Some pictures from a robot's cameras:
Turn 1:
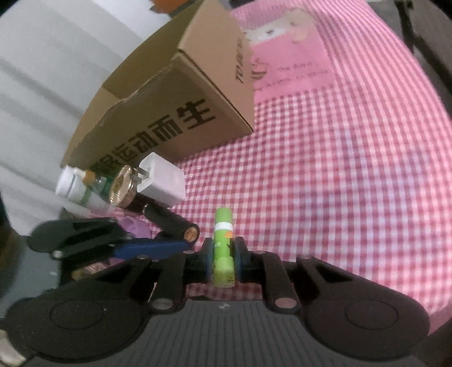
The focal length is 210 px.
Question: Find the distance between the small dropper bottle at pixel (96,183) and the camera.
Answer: 25 cm

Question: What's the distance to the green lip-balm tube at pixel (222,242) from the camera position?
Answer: 13 cm

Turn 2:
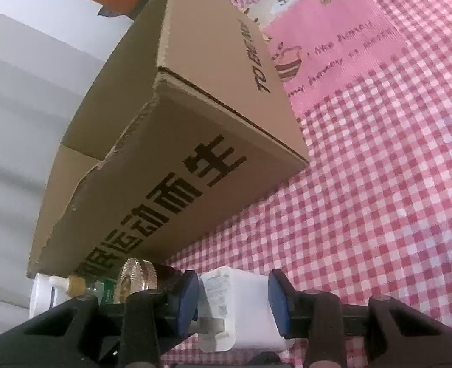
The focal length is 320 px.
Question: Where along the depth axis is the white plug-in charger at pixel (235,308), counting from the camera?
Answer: 12 cm

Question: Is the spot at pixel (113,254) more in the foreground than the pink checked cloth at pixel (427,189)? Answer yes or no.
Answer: no

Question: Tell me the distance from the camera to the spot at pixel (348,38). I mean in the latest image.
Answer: 21 cm

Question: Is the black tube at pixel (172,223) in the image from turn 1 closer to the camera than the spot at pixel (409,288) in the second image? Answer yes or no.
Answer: no

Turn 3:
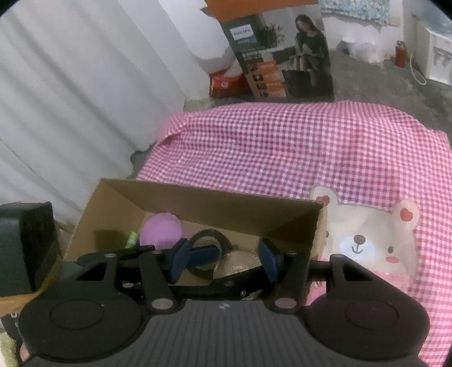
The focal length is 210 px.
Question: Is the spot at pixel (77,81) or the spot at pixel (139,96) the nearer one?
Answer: the spot at pixel (77,81)

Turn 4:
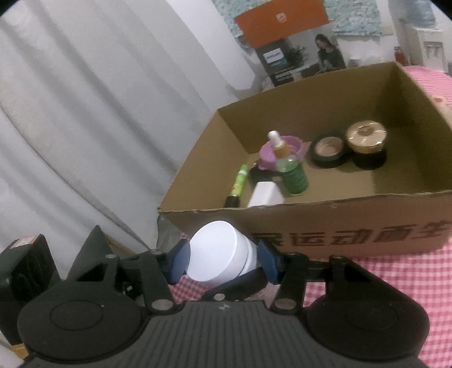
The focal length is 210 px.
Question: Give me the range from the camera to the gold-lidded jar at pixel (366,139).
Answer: 22 cm

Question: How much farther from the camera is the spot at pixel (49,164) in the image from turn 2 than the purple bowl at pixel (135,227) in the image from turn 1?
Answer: 103 cm

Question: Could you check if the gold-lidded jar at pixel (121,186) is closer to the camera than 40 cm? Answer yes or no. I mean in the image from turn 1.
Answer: yes

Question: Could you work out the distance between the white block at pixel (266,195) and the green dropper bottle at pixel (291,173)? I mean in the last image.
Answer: 4 cm

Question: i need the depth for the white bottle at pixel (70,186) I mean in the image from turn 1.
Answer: 24 cm

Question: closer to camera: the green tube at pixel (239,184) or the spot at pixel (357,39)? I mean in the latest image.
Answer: the green tube at pixel (239,184)

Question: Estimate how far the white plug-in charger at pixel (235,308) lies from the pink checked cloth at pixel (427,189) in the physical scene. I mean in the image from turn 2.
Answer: 11 cm

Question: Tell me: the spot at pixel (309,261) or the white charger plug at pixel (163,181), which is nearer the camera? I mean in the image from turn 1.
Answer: the spot at pixel (309,261)

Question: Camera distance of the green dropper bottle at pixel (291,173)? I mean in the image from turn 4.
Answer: 25 cm

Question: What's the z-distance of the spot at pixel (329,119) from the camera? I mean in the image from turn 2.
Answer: 20 cm

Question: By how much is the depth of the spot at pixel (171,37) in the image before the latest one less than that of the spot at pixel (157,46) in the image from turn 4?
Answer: 15 cm

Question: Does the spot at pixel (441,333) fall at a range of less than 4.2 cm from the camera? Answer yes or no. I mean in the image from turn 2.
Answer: no

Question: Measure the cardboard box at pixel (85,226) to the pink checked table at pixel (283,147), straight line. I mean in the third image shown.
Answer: 32 cm

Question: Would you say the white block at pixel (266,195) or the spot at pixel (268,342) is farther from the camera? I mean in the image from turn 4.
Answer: the white block at pixel (266,195)

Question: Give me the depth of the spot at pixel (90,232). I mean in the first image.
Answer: 13 cm

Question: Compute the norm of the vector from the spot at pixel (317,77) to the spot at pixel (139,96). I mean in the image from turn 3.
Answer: 97 cm

